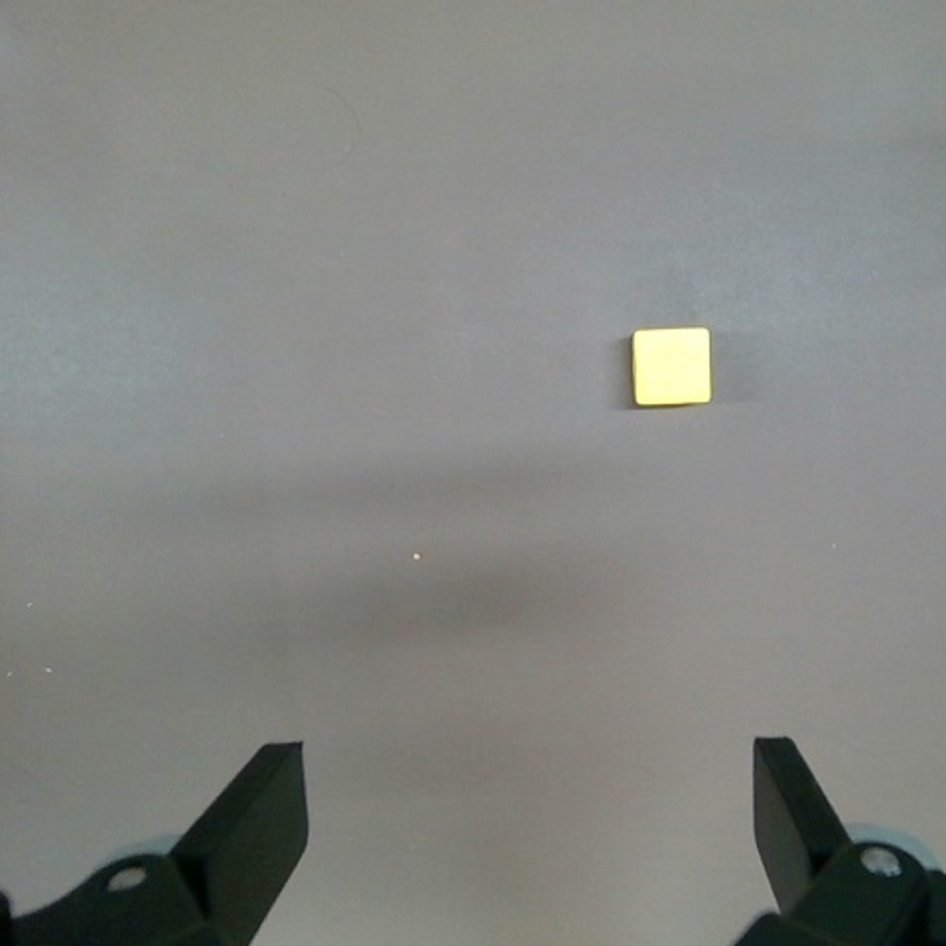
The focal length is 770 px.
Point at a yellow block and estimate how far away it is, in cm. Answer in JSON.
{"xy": [669, 355], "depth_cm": 50.0}
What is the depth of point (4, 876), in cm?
63.1
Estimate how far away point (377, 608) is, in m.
0.59
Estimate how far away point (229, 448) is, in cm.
57.4
